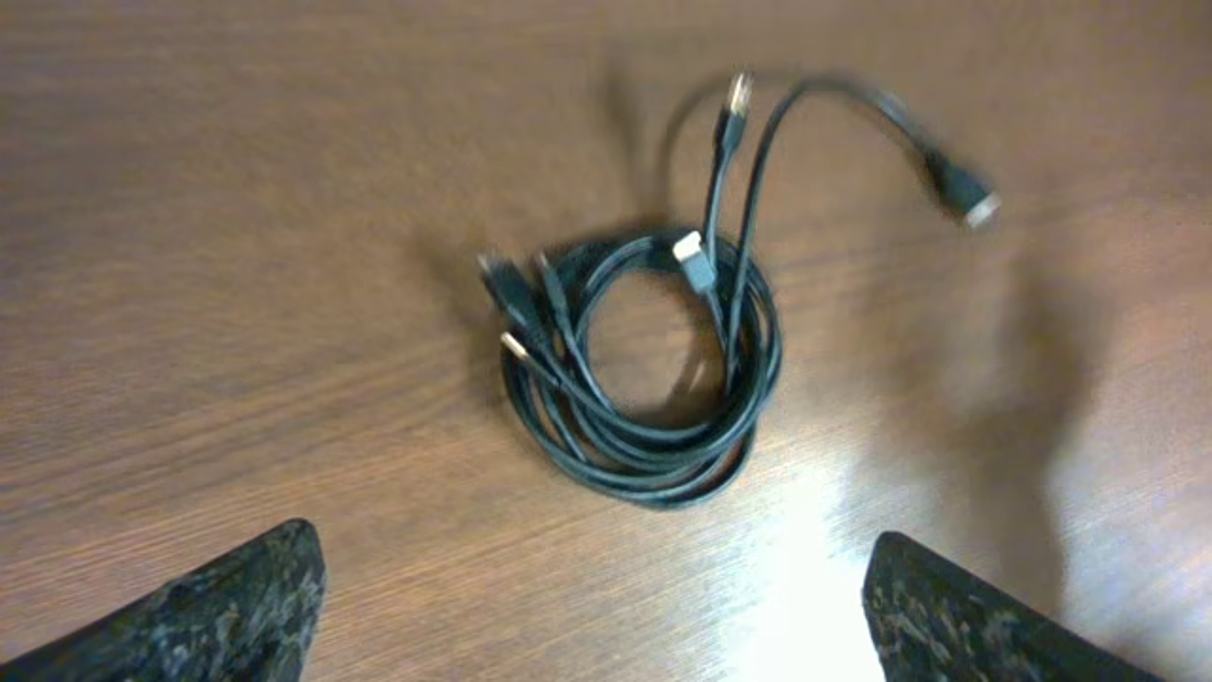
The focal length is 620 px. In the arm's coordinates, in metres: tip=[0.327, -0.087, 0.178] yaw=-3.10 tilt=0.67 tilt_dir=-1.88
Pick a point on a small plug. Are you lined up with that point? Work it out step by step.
Small plug: pixel (688, 247)
Where the gripper would land, going straight down: (491, 484)
Offset right in the picture ~ 0.086 m
Offset up in the picture ~ 0.112 m
Picture right, in the arm's axes = (cos(yaw), sin(yaw)) = (cos(-3.10), sin(-3.10)) = (-0.999, -0.042)
Picture up, in the arm's axes = (-sin(yaw), cos(yaw)) = (0.042, -0.999)
Move = offset right * picture right + offset up * picture up = 0.086 * (-0.999, -0.042) + 0.112 * (0.042, -0.999) = (-0.081, -0.116) m
New position = tip + move = (0.327, -0.087) + (-0.081, -0.116) = (0.246, -0.203) m
Distance to move = sqrt((-0.081)**2 + (-0.116)**2) = 0.141 m
Lined up (within 0.02 m)? 0.141 >= 0.02, so no
